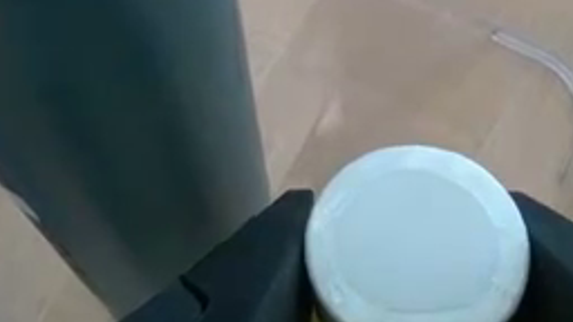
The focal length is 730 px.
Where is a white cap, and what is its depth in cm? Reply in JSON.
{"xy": [419, 247], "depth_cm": 8.4}
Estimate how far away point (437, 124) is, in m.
0.22
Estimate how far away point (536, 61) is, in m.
0.23
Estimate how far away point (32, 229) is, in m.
0.20
